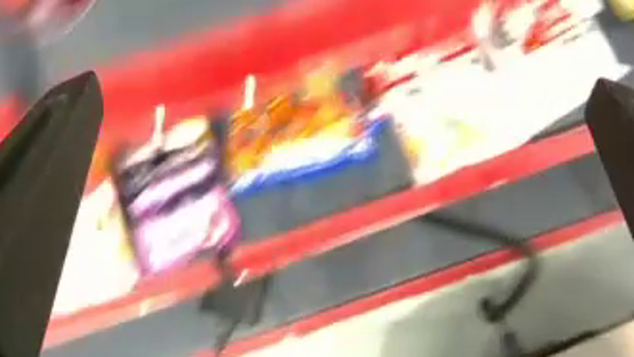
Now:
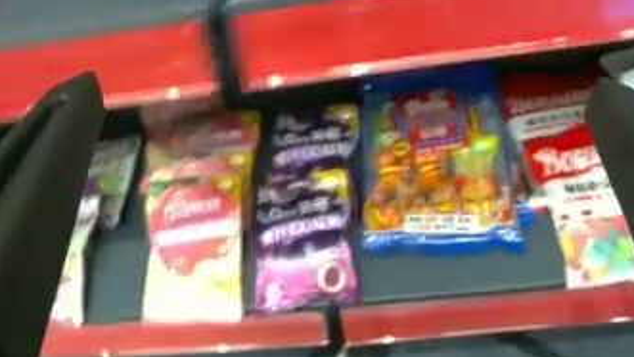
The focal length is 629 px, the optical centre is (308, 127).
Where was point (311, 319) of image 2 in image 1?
[202, 266]
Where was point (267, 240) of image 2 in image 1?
[142, 205]
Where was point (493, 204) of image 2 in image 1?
[341, 123]
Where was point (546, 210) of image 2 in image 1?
[388, 117]
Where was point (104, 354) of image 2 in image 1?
hidden
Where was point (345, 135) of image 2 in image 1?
hidden
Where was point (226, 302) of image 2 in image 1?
[116, 275]
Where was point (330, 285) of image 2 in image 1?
[214, 234]
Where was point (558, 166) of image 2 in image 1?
[392, 74]
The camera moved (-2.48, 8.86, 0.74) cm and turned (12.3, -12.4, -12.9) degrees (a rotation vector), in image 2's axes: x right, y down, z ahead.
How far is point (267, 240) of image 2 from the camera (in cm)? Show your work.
Same point in image 1: (142, 205)
Lens distortion: small
With the camera's turn undone = (142, 205) rotated by (-12.3, 12.4, 12.9) degrees = (249, 317)
Shift in y = 317 − 240 = 77 px
Pixels from centre = 317 − 127 = 190 px
Depth = (focal length × move down − pixels from centre × move ahead) ÷ shift = (629 × 8.86 − 190 × 0.74) ÷ 77 = (5572.94 − 140.6) ÷ 77 = 5432.34 ÷ 77 = 70.5 cm
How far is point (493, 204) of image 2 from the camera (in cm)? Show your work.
Same point in image 1: (341, 123)
Lens distortion: small
With the camera's turn undone = (341, 123) rotated by (-12.3, 12.4, 12.9) degrees = (467, 286)
Shift in y = 286 − 204 = 82 px
Pixels from centre = 286 − 127 = 159 px
Depth = (focal length × move down − pixels from centre × move ahead) ÷ shift = (629 × 8.86 − 159 × 0.74) ÷ 82 = (5572.94 − 117.66) ÷ 82 = 5455.28 ÷ 82 = 66.5 cm
